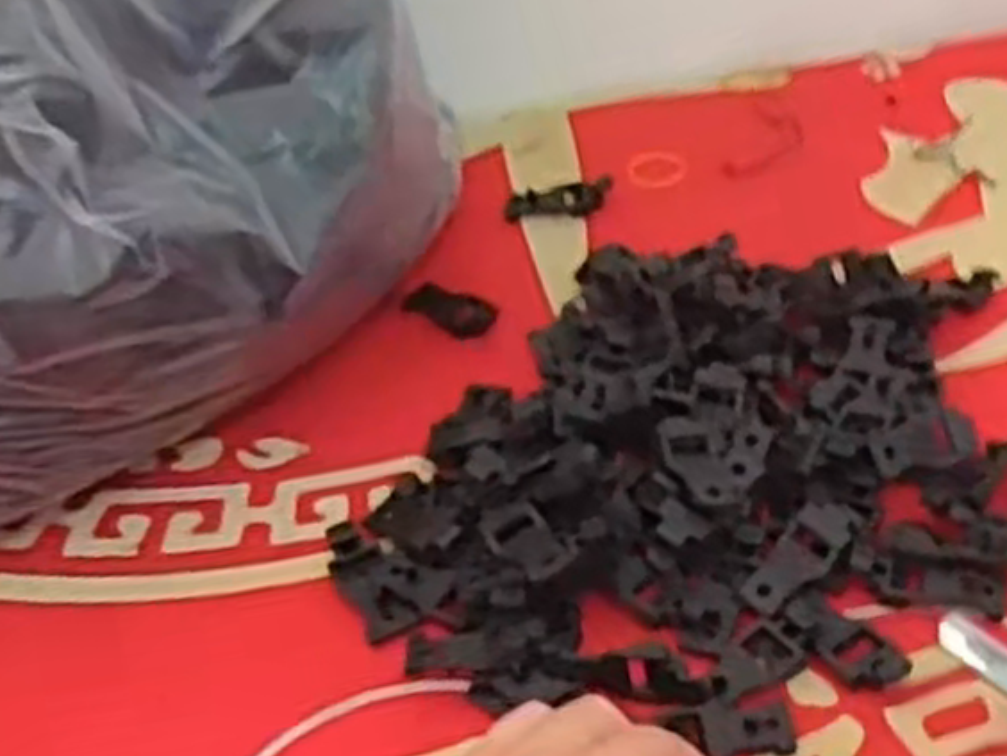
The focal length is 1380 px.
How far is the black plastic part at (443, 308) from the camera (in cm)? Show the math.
Endpoints: (411, 290), (491, 329)
Physical size ≈ 4.2 cm
Size in the image = √((491 - 411)² + (329 - 290)²) = 89 px
Distance from the camera = focal length · physical size / size in the image = 1380 · 4.2 / 89 = 65.1 cm
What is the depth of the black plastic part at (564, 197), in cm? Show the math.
Endpoints: (504, 206), (607, 197)
Physical size ≈ 5.2 cm
Size in the image = √((607 - 504)² + (206 - 197)²) = 103 px
Distance from the camera = focal length · physical size / size in the image = 1380 · 5.2 / 103 = 69.7 cm
